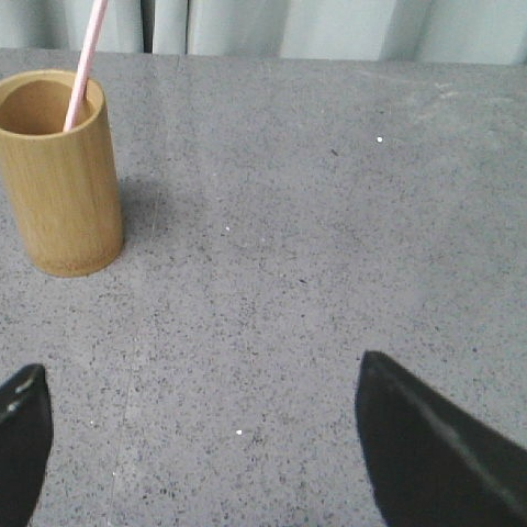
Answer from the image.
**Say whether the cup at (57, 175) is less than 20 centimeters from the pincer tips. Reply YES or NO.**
NO

